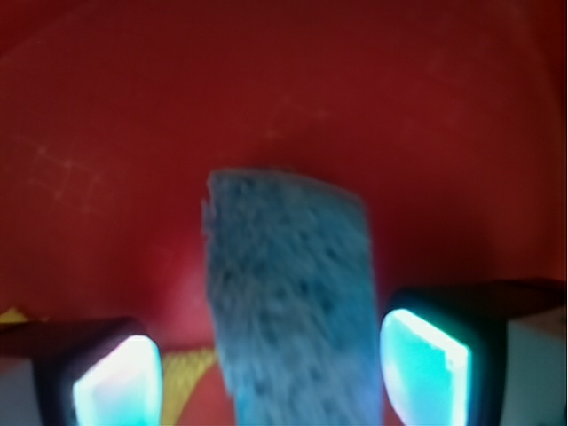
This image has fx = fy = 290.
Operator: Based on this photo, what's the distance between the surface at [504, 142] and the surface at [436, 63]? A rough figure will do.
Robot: They're about 1 in apart.
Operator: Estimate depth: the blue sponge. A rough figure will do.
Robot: Depth: 2 in.
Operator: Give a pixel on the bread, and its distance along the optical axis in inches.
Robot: The camera can't see the bread from here.
